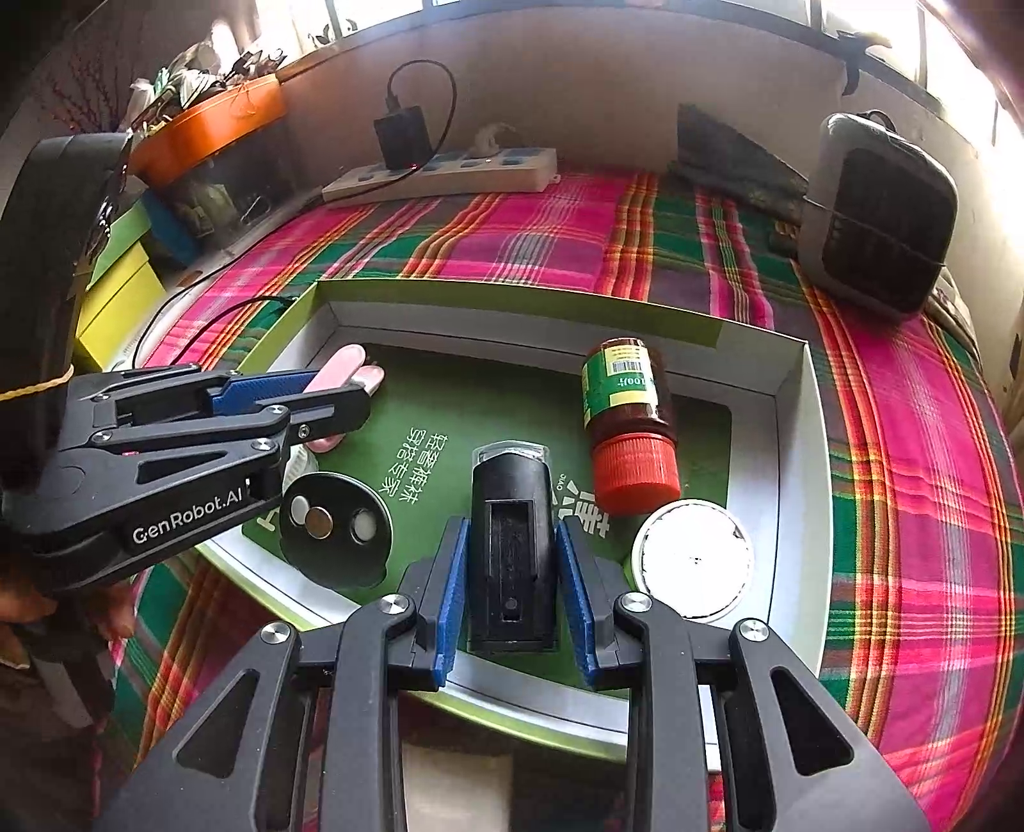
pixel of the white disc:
(695, 560)
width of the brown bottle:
2.6 centimetres
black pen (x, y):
not in view
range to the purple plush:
not in frame
